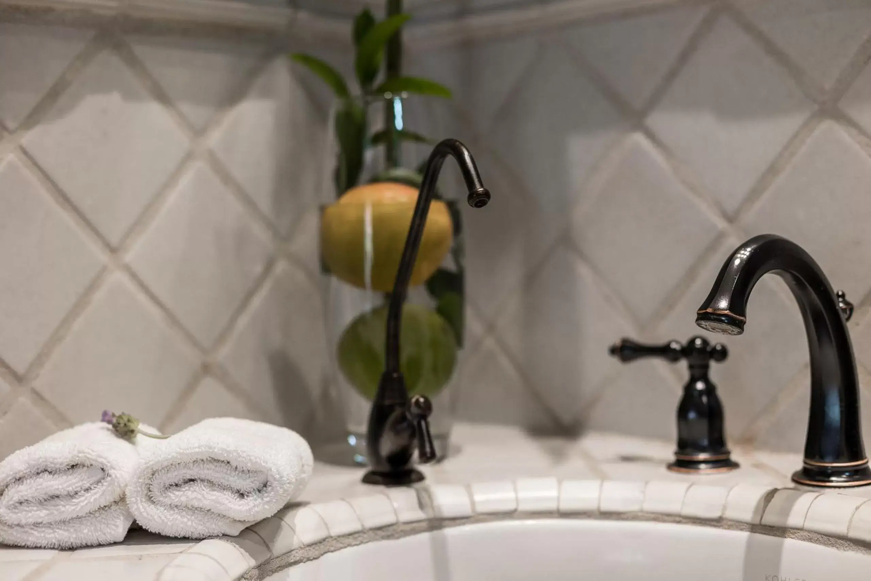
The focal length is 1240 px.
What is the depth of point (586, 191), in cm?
100.3
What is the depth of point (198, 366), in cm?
93.5
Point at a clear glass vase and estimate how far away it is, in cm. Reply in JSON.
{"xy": [372, 279], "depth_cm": 91.4}
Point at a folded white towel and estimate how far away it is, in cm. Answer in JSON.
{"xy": [218, 478], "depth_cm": 75.3}
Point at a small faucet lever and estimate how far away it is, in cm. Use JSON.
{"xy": [691, 404], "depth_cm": 88.5}
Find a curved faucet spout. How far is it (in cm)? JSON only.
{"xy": [392, 388], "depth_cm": 86.3}
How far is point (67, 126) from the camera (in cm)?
86.6
